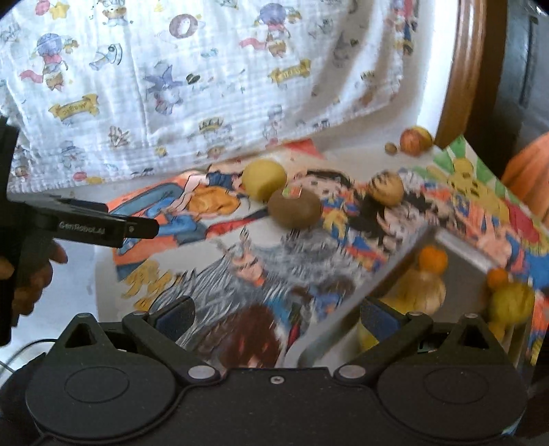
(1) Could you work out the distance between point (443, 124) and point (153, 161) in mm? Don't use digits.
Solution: six hundred forty-eight millimetres
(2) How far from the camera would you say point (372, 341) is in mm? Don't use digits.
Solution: one hundred sixty-nine millimetres
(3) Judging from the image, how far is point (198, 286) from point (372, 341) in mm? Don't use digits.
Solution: one hundred sixty-two millimetres
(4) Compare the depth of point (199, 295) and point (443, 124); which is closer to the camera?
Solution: point (199, 295)
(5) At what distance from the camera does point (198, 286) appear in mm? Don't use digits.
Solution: two hundred thirty-three millimetres
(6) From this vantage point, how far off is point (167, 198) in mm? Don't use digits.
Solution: three hundred thirty-eight millimetres
